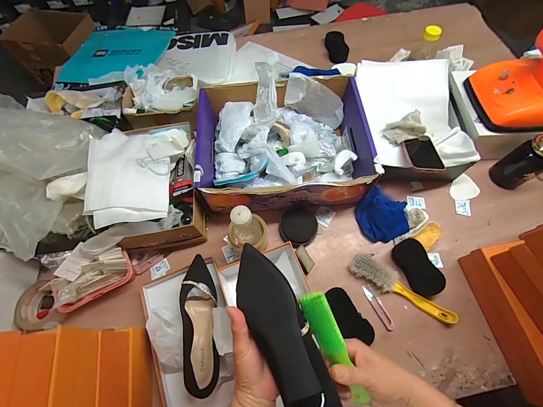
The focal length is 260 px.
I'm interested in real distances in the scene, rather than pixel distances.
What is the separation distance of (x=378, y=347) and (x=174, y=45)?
1101 millimetres

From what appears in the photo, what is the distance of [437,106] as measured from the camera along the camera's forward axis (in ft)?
2.35

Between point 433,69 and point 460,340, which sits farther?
point 433,69

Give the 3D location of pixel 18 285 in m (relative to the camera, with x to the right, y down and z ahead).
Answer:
(-0.568, 0.184, 0.593)

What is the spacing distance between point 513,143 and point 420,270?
404 mm

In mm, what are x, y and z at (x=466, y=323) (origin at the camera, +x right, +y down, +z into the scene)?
(420, 258, 569)

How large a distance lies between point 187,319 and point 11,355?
0.29m

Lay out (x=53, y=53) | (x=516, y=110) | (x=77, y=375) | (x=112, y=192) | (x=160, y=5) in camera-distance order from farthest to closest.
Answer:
(x=160, y=5) → (x=53, y=53) → (x=516, y=110) → (x=112, y=192) → (x=77, y=375)

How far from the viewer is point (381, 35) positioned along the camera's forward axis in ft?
3.30

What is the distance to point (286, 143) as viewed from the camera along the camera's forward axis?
0.74 metres

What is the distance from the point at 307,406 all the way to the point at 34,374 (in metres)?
0.31

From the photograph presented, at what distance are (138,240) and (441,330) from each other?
2.308ft

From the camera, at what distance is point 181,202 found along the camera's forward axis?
659 mm

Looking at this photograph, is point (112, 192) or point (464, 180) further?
point (464, 180)

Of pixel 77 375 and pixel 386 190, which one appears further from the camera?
pixel 386 190

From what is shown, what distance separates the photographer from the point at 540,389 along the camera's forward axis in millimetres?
469

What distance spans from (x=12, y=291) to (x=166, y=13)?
2178 mm

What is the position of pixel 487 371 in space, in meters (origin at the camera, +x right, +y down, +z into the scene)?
(0.433, 0.336, 0.529)

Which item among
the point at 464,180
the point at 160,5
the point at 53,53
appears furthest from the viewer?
the point at 160,5

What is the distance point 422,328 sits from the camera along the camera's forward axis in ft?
1.87

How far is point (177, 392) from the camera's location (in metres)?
0.54

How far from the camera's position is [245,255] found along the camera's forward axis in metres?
0.40

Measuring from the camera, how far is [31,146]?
564 mm
